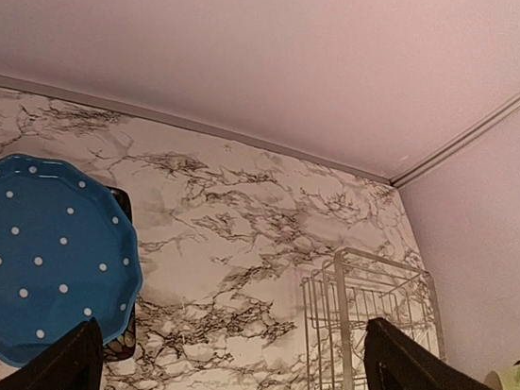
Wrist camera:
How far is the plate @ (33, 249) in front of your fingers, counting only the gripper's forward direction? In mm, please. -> 132mm or so.
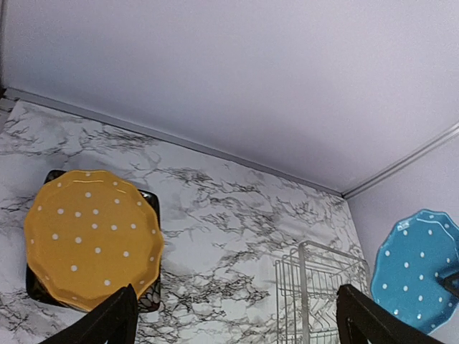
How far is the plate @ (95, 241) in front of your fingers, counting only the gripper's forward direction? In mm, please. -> 157mm or so.
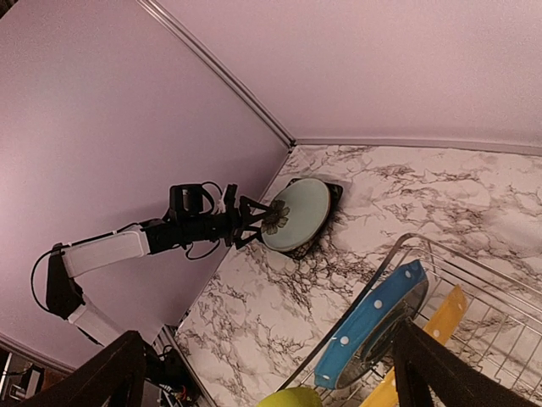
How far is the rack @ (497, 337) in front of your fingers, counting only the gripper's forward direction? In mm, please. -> 105mm or so.
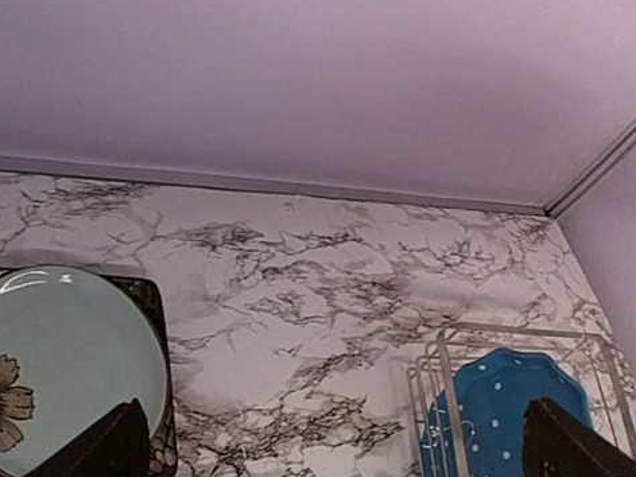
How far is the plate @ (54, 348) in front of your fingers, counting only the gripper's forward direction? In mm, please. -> 184mm or so.
